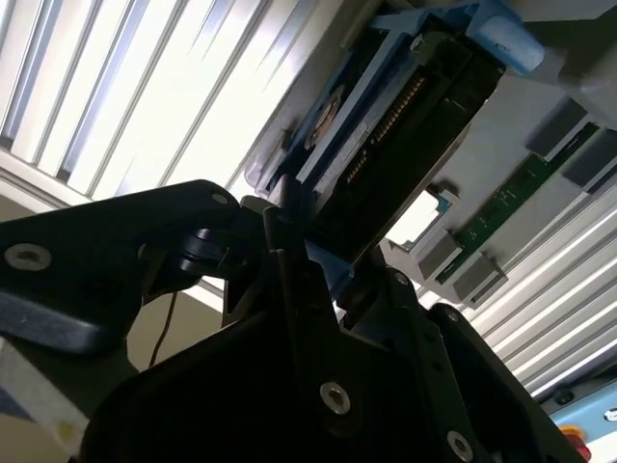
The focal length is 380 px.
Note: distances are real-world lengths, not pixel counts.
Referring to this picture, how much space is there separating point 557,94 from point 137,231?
254 mm

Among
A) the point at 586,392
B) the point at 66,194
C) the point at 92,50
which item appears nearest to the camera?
the point at 92,50

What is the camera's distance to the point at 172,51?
0.228 m

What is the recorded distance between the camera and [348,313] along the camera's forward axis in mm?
126

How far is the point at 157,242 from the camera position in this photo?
90mm

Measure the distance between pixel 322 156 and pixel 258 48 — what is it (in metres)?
0.118

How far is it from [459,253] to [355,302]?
16.7 cm

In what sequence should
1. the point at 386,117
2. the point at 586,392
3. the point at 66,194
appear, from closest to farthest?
1. the point at 386,117
2. the point at 66,194
3. the point at 586,392

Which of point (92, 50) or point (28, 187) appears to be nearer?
point (92, 50)

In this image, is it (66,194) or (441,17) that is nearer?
(441,17)

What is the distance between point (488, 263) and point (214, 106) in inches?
8.74

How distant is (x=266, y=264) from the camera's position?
0.096 m

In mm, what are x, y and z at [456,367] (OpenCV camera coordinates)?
(41, 37, 104)

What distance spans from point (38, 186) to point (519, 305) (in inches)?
15.43

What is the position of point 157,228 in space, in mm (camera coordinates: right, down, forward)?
(-35, -1, 88)

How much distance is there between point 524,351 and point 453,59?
32.9cm

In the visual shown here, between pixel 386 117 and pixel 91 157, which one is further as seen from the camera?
pixel 91 157

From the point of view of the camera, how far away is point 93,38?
226mm

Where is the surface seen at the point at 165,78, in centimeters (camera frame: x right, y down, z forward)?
(-8.9, -9.5, 23.6)

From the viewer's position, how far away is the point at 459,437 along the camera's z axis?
6.8 cm

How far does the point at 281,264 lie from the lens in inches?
3.59

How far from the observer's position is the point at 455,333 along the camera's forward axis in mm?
108

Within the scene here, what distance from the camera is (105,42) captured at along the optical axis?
22.7 cm
